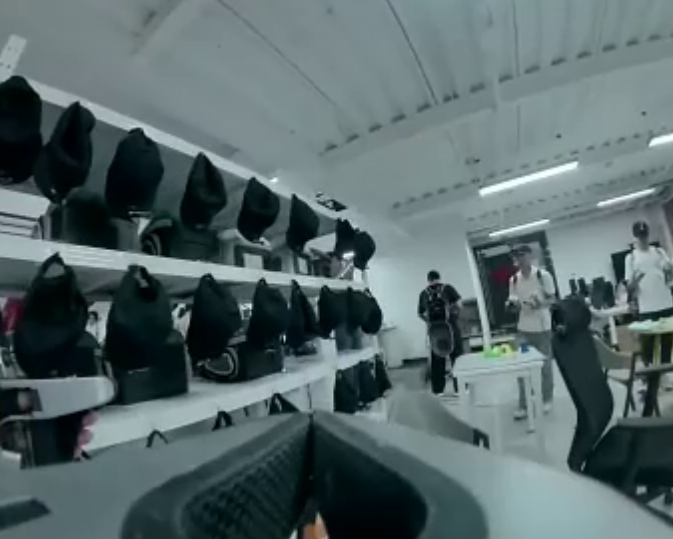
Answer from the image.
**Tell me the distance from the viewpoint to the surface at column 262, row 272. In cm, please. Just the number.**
112.2

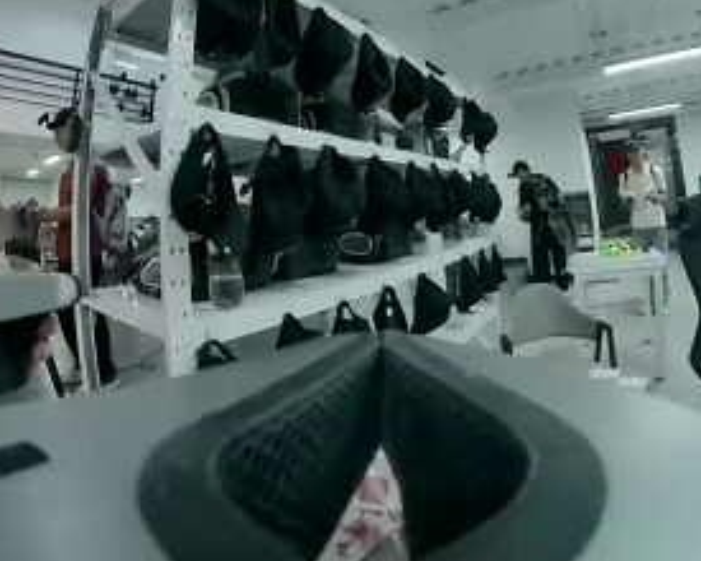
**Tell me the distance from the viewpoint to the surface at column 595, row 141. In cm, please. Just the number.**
512.2

